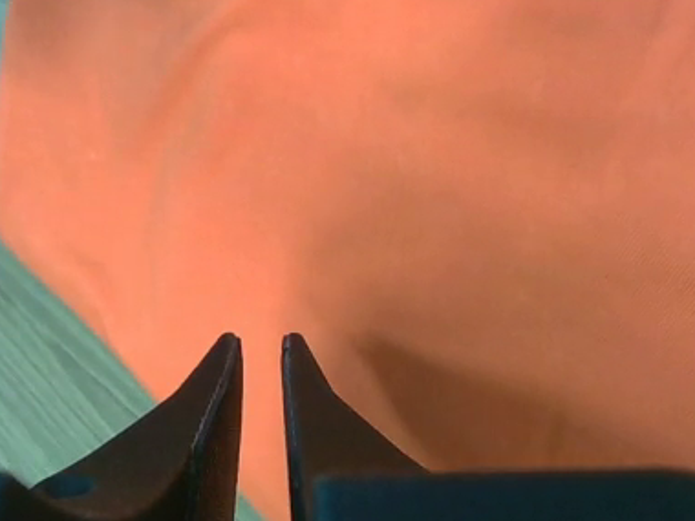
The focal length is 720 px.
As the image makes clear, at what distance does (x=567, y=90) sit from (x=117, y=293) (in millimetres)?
150

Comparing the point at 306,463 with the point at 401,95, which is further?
the point at 401,95

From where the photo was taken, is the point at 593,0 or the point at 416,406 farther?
the point at 416,406

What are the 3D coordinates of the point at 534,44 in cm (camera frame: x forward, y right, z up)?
(13.7, 3.5, 4.0)

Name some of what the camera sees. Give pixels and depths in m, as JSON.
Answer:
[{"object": "orange cloth", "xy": [467, 86], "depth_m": 0.146}]

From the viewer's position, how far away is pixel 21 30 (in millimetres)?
226

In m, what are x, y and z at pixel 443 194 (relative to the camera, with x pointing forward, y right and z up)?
(0.153, 0.020, 0.014)

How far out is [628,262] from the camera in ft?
0.444

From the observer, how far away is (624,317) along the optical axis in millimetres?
139

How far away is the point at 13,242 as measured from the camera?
253mm

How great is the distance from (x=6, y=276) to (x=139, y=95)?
0.121 metres

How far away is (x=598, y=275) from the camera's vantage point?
0.139m

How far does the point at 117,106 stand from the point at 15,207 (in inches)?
2.61

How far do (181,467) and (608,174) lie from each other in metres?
0.094

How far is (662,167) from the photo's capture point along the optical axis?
0.129m

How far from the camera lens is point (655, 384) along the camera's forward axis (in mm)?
138

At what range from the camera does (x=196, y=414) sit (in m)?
0.099
